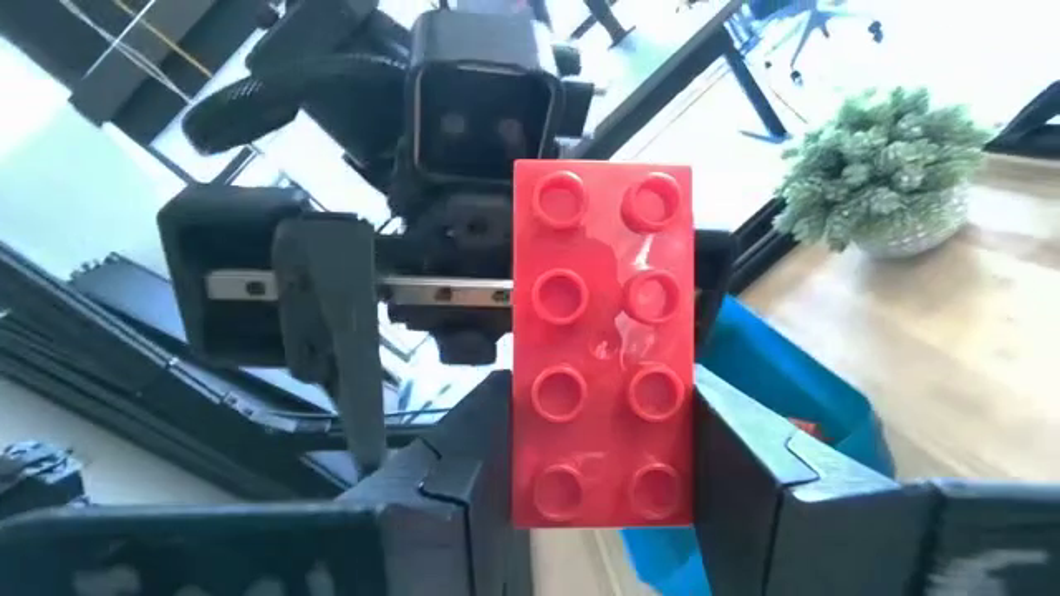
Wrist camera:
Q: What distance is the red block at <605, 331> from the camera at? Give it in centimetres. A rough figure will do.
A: Roughly 9 cm.
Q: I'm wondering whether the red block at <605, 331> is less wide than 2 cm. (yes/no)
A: No.
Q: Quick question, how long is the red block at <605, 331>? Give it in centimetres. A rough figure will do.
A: Roughly 6 cm.
